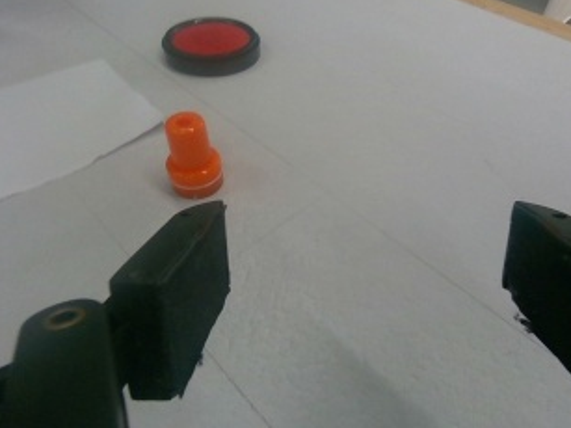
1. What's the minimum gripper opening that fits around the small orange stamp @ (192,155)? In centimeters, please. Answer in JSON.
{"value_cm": 2.4}
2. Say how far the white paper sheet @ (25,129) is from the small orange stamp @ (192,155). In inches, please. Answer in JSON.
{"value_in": 4.8}
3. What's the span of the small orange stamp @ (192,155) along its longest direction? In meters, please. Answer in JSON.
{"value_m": 0.040}
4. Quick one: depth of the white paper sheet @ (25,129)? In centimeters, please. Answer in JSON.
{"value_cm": 22.9}
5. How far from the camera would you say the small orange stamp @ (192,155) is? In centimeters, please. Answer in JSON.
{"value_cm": 18.6}
